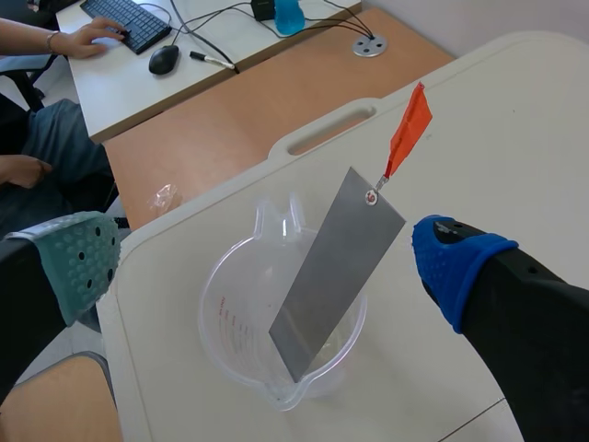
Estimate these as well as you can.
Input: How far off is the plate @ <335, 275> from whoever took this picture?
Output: About 20 centimeters
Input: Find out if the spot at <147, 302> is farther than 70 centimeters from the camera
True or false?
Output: False
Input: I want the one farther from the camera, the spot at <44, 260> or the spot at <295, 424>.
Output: The spot at <295, 424>
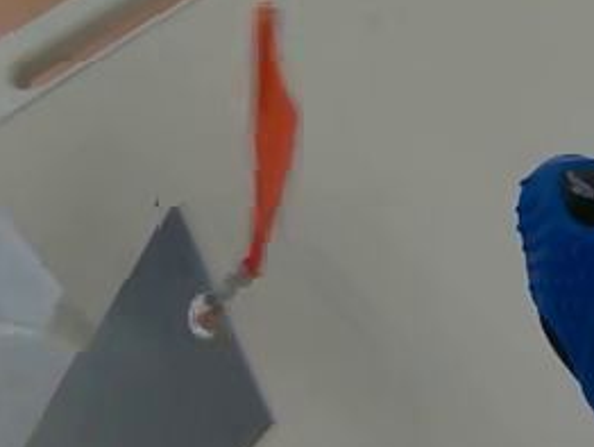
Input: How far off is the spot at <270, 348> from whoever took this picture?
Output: About 28 centimeters
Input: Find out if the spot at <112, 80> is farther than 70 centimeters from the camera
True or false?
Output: False
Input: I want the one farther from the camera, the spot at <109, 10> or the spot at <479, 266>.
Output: The spot at <109, 10>
